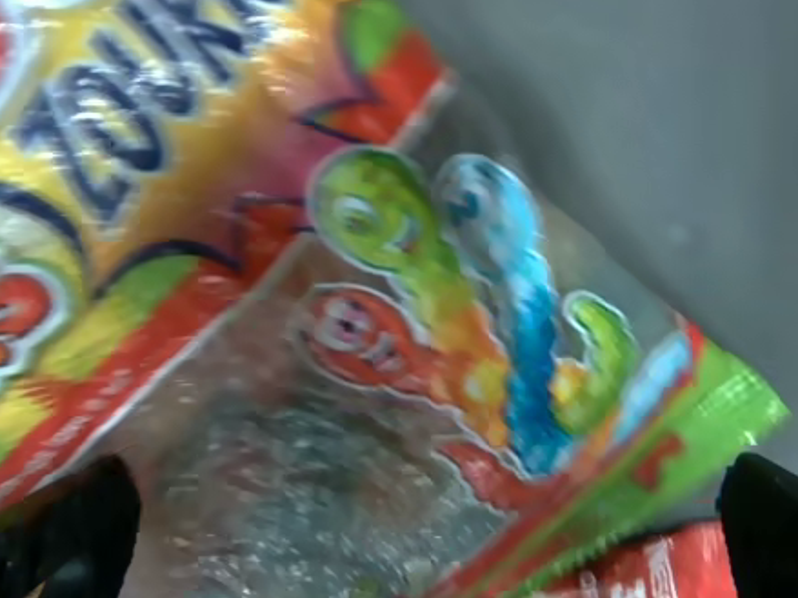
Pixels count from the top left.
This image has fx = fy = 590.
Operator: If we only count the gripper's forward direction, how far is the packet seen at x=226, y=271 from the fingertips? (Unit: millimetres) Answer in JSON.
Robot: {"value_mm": 28}
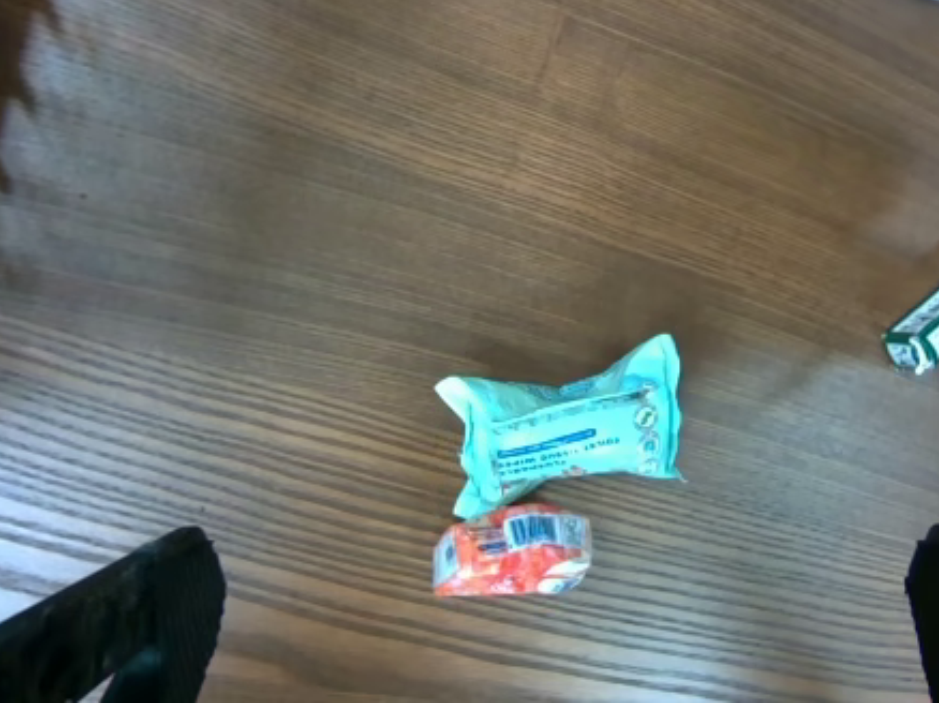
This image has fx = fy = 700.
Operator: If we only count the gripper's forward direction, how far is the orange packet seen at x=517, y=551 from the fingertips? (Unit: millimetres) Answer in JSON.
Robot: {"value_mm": 177}
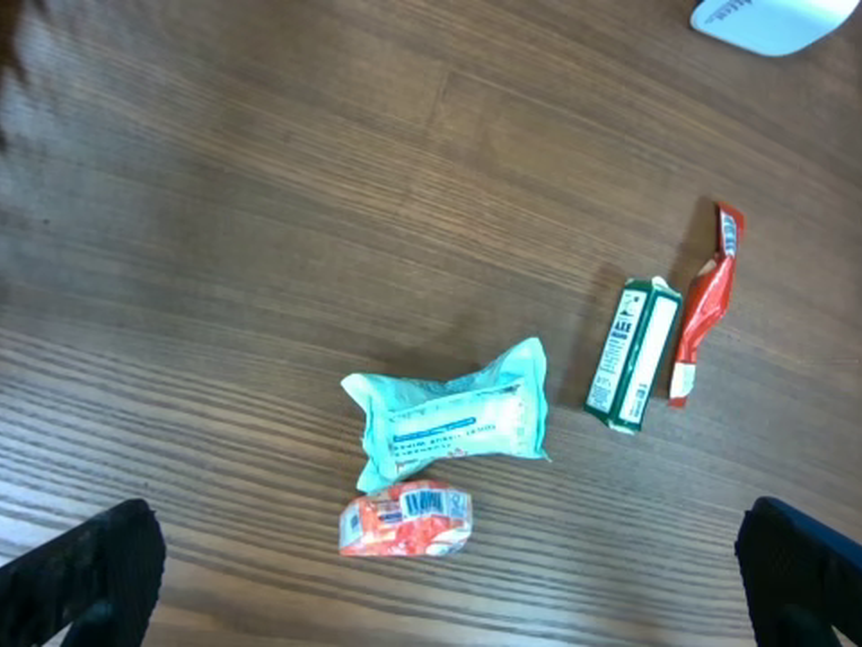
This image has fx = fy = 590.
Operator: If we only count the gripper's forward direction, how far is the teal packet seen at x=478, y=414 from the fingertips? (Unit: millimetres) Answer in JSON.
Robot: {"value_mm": 209}
